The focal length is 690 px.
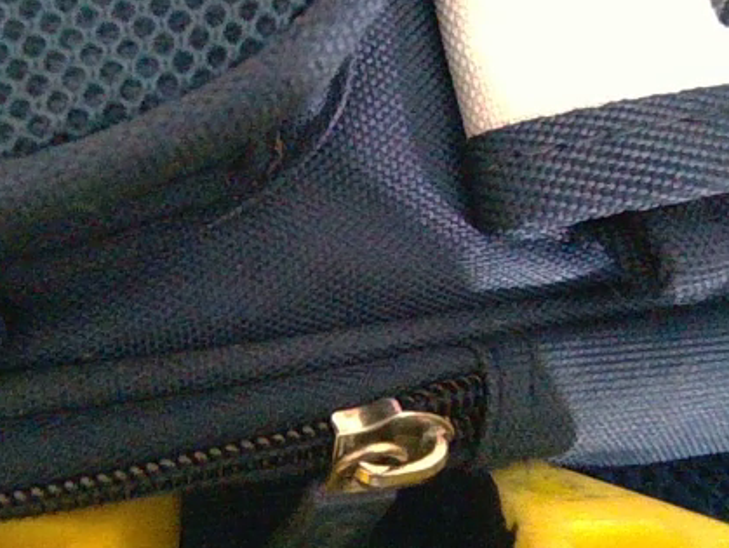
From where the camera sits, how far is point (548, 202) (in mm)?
71

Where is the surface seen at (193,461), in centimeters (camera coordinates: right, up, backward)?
(-1.7, -1.8, -6.7)

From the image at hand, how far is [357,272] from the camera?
0.072m

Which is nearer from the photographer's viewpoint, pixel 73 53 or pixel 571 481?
pixel 73 53

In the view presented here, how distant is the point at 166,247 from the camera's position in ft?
0.228

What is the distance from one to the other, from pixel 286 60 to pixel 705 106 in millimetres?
45

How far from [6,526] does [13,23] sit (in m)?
0.050

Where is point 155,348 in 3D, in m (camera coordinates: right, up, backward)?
(-0.021, -0.008, -0.069)

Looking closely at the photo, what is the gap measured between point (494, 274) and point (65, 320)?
45 millimetres

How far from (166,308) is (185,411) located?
0.011 metres

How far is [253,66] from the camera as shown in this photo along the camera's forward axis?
2.40 inches

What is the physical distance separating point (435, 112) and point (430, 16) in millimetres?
11

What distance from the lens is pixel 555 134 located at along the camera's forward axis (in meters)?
0.073

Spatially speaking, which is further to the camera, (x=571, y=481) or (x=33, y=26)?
(x=571, y=481)

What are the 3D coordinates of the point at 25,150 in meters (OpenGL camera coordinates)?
(-0.031, 0.011, -0.059)

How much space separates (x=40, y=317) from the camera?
0.067m

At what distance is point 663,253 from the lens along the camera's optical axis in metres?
0.075

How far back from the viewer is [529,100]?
2.88 inches

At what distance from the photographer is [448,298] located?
0.247 ft

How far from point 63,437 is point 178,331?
0.050ft
